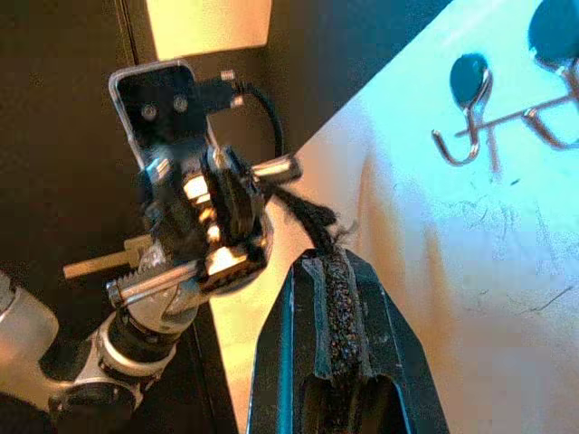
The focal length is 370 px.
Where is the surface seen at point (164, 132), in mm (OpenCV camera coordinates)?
(-72, -45, 207)

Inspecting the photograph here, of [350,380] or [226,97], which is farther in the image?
[226,97]

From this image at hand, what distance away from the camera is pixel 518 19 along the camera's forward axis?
0.12 metres

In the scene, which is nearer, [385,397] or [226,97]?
[385,397]

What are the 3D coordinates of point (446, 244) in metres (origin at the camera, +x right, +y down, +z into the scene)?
(0.078, 0.016, 0.184)

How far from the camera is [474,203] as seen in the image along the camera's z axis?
0.16m

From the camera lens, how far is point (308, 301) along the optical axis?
8.2cm

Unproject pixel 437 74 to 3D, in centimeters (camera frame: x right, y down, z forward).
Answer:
(6.8, -6.4, 17.0)

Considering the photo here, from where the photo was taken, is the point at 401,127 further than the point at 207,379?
No

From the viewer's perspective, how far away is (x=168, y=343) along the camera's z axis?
30.7cm

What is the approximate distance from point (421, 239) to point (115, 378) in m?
0.28

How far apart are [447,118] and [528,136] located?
0.05 meters

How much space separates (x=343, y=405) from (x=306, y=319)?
0.058 ft

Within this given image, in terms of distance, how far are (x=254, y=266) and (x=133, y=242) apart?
72.6 centimetres

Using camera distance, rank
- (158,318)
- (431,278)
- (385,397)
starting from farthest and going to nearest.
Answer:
1. (158,318)
2. (431,278)
3. (385,397)

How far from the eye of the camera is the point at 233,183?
13.4 cm

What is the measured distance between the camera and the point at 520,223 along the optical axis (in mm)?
133

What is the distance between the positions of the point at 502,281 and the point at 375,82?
0.15 meters

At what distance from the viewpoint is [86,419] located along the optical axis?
0.32m

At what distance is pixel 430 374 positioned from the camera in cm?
7.0

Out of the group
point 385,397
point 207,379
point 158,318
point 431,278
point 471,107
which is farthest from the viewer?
point 207,379

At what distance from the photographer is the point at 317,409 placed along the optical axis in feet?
0.22

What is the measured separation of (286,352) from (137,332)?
0.851 feet
